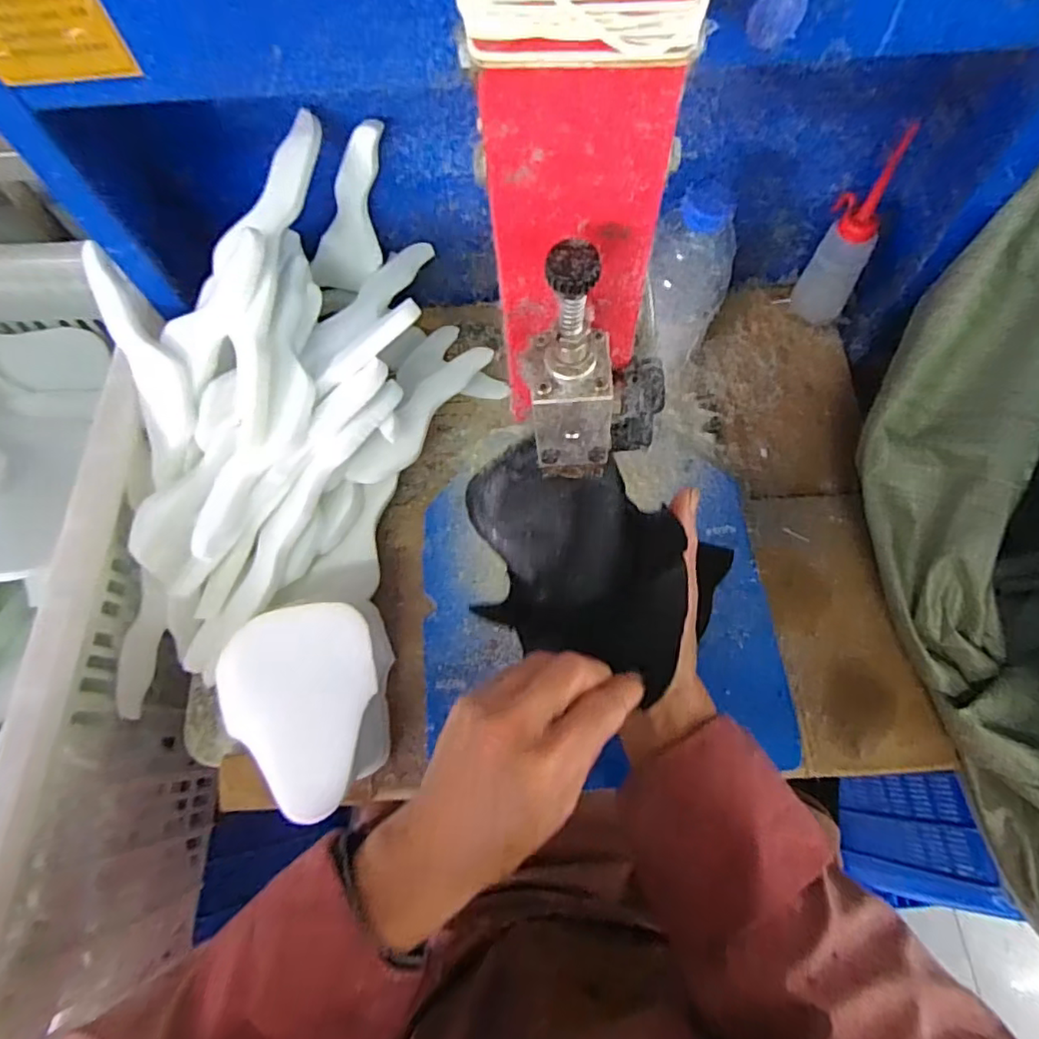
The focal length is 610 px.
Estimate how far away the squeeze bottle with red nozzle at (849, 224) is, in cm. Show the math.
Edge pixels: (910, 123), (805, 322)
Physical size ≈ 20.8 cm
Apparent size = √((910 - 805)² + (322 - 123)²) = 225 px
Depth = focal length · physical size / apparent size = 610 · 20.8 / 225 = 56.4 cm
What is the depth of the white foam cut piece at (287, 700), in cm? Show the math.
Edge pixels: (300, 604), (300, 825)
Physical size ≈ 15.6 cm
Apparent size = 825 - 604 = 221 px
Depth = focal length · physical size / apparent size = 610 · 15.6 / 221 = 43.1 cm
